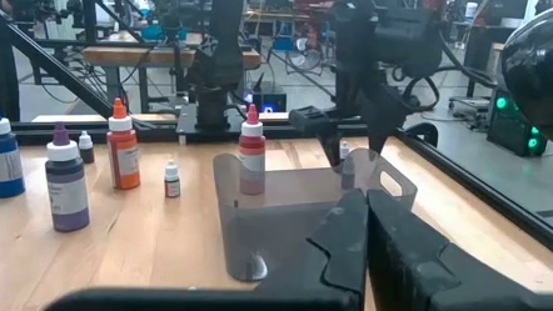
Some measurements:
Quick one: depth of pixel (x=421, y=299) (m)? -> Around 0.064 m.
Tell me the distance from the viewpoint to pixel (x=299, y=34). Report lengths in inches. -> Around 155.5 in.
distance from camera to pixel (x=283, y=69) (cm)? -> Around 400.5 cm.
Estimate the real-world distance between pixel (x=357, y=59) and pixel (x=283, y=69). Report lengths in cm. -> Around 359.9 cm.
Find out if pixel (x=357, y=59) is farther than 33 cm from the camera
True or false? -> True.
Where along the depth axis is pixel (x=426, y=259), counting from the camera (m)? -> Around 0.068 m.
